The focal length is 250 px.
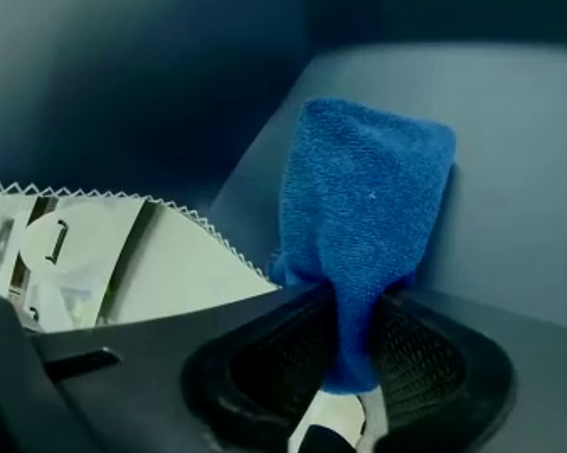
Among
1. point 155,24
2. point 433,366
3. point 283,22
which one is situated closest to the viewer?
point 433,366

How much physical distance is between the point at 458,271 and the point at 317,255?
69 mm

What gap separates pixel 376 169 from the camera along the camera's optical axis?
102 mm

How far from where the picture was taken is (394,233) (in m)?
0.097

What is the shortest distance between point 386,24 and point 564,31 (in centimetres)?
16.2

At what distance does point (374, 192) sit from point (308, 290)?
4.8cm

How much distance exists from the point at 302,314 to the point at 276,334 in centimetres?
1.3

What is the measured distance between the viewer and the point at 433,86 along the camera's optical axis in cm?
13.5

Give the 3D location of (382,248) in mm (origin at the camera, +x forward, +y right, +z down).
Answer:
(98, 39, 10)

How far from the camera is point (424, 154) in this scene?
0.099 metres

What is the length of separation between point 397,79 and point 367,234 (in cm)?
13.4

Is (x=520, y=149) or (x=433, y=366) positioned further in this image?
(x=520, y=149)

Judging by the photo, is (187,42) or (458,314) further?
(187,42)

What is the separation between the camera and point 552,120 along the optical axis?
8.1cm

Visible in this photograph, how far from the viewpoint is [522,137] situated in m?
0.092

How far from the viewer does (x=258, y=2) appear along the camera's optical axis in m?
0.176

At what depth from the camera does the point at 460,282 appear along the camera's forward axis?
105 millimetres

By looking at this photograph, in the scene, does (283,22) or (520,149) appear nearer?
(520,149)

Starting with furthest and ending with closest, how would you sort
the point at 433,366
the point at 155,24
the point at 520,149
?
the point at 155,24 > the point at 520,149 > the point at 433,366

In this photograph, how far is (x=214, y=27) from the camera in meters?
0.171

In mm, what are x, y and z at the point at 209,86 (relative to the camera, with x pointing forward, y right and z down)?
(192, -67, -110)

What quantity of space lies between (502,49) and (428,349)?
0.633 ft

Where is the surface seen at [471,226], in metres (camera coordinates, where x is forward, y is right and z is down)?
(0.106, 0.092, 0.005)
